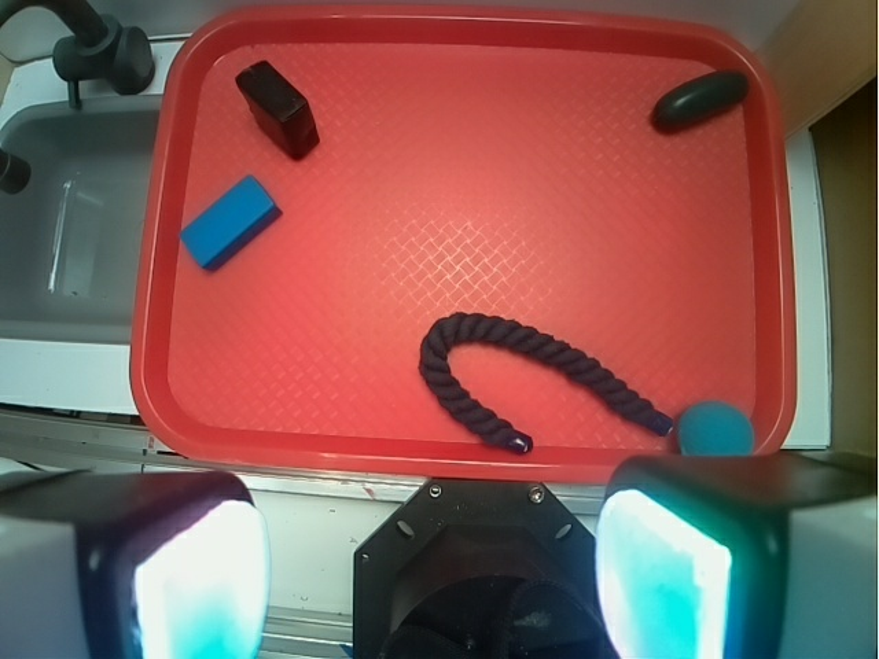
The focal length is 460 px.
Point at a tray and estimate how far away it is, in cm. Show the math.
Pixel: (489, 172)
Opposite edges: (145, 229), (790, 256)
Apparent span = √((790 − 145)² + (256 − 229)²) = 646 px
Actual span ≈ 43.3 cm
Depth = focal length × actual span / apparent span = 460 × 43.3 / 646 = 30.8 cm
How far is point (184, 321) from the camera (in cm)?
30.5
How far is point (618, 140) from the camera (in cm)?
31.2
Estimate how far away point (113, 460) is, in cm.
31.9
